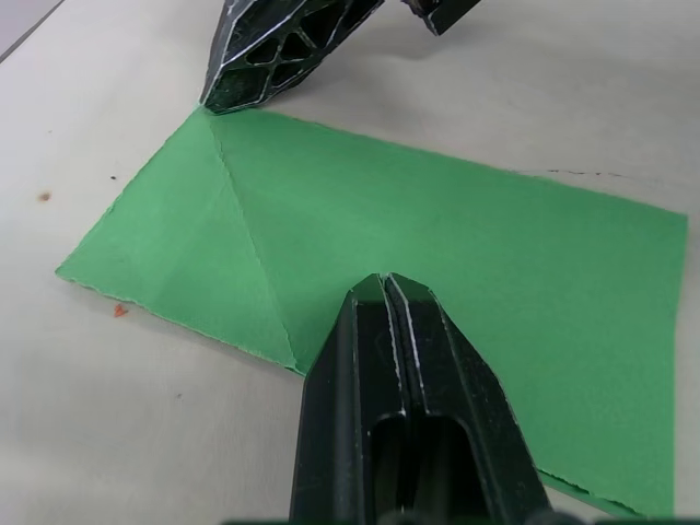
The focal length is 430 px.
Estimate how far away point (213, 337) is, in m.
0.098
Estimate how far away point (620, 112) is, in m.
0.133
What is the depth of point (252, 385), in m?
0.094
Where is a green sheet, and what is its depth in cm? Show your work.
Pixel: (242, 235)
Edges: (154, 156), (673, 371)
Span in the image = sqrt((673 - 154)^2 + (371 - 156)^2) = 562 px
Physical span ≈ 14.0 cm
Depth = focal length * physical span / span in the image = 430 * 14.0 / 562 = 10.7 cm
